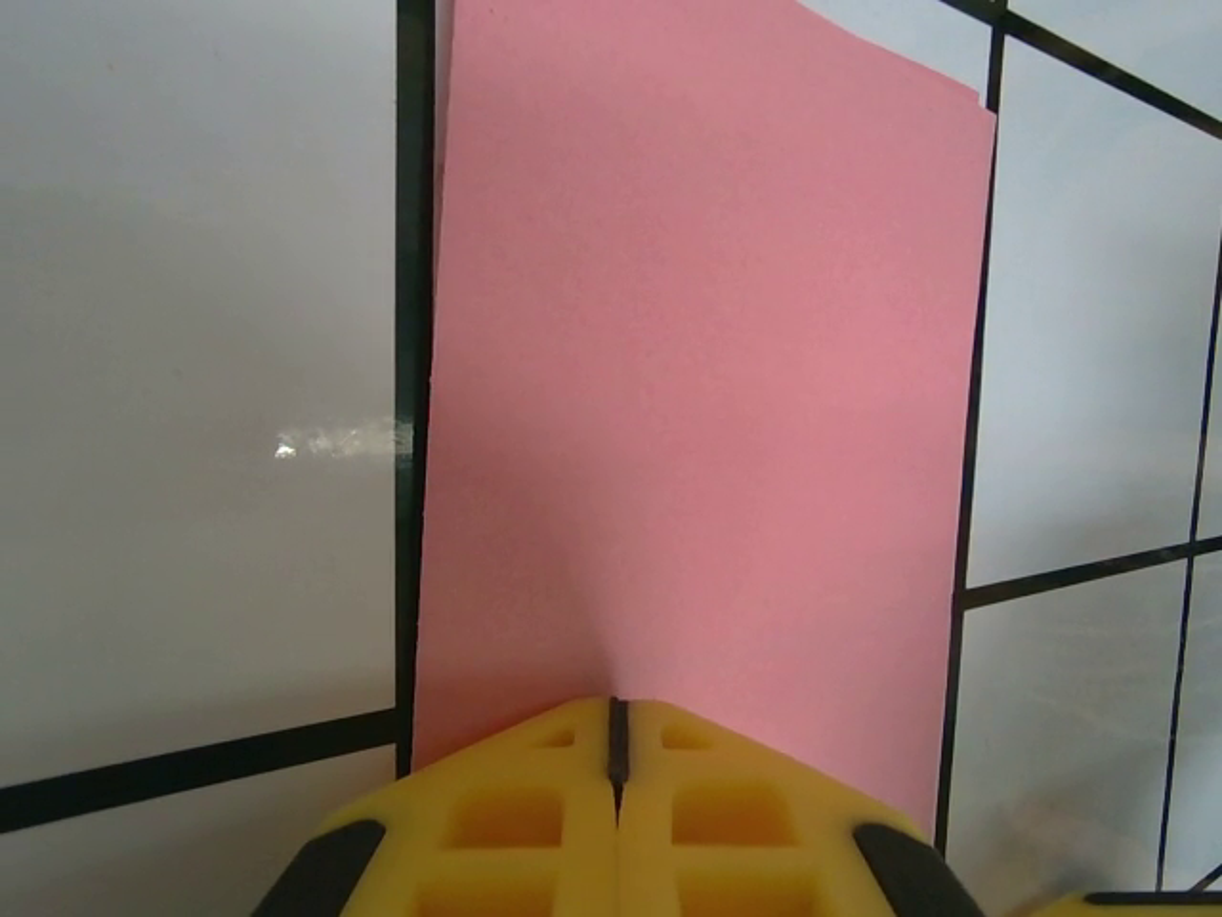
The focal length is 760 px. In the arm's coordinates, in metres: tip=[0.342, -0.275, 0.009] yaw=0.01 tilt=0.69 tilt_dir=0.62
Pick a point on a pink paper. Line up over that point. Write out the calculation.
Pink paper: at (715, 209)
Going straight down, the gripper lands at: (607, 730)
Gap right in the picture: about 0.016 m
Gap up in the picture: about 0.067 m
Picture right, in the arm's axes = (cos(yaw), sin(yaw)) = (cos(0.01), sin(0.01)) = (1.000, 0.010)
Picture up, in the arm's axes = (-sin(yaw), cos(yaw)) = (-0.010, 1.000)
Move = gap right * picture right + gap up * picture up = 0.016 * (1.000, 0.010) + 0.067 * (-0.010, 1.000) = (0.015, 0.067) m
Goal = tip + move = (0.342, -0.275) + (0.015, 0.067) = (0.357, -0.208) m
Length of the move = sqrt(0.015^2 + 0.067^2) = 0.069 m
Lined up already (within 0.02 m)? 0.069 >= 0.02, so no
